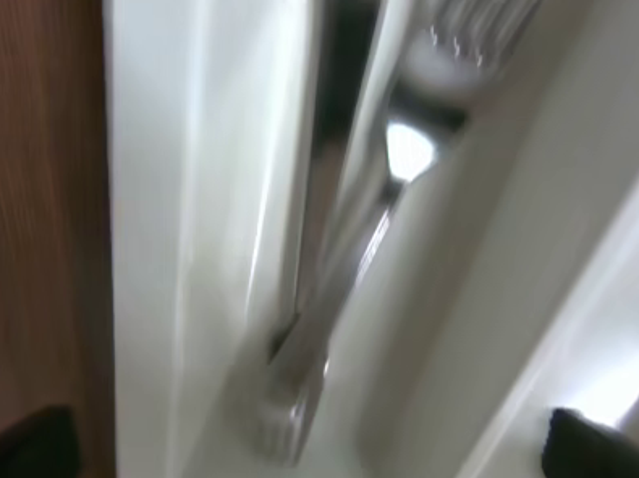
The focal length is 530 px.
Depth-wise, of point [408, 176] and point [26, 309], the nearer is point [408, 176].
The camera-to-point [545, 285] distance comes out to 5.5 inches.
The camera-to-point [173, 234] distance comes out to 5.5 inches.
